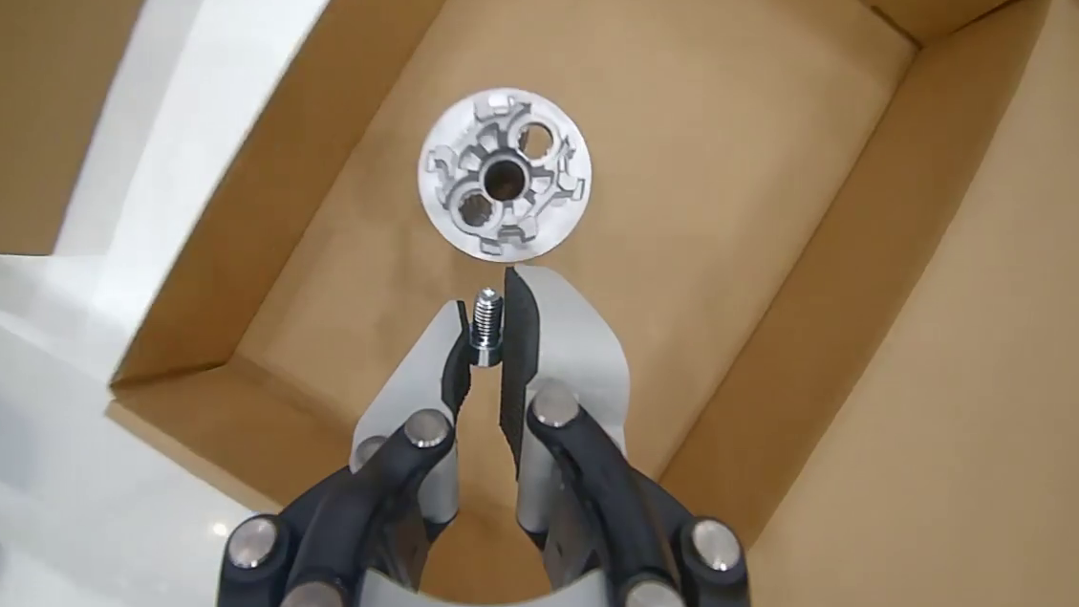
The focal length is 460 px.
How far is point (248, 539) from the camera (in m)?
0.067
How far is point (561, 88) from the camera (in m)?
0.203
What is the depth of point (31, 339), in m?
0.210
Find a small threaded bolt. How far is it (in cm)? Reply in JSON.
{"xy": [486, 311], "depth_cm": 11.7}
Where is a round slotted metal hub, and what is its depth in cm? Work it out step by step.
Location: (504, 170)
Endpoints: (443, 113), (566, 237)
Size in the image = √((566 - 443)² + (237 - 113)²) = 175 px
Real size ≈ 5.7 cm
Depth = focal length · real size / size in the image = 460 · 5.7 / 175 = 15.0 cm
